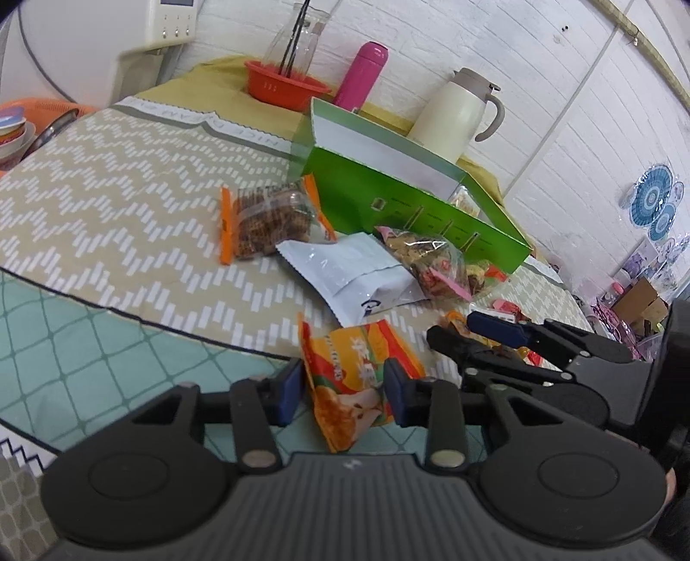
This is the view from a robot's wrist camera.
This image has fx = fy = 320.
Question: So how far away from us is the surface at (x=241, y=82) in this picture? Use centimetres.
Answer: 55.1 centimetres

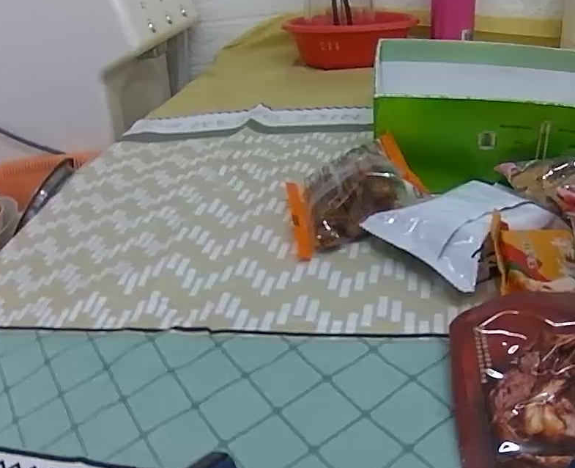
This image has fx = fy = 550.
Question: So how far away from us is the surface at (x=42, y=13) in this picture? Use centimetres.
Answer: 65.7 centimetres

